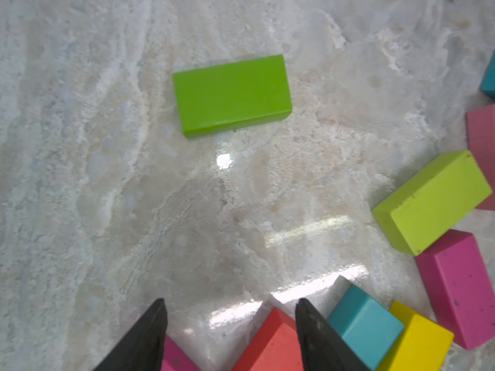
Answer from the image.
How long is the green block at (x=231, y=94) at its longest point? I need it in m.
0.059 m.
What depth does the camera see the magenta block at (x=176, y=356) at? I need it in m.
0.118 m.
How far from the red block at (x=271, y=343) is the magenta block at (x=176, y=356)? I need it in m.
0.054 m.
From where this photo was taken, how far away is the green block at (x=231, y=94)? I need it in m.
0.108 m.
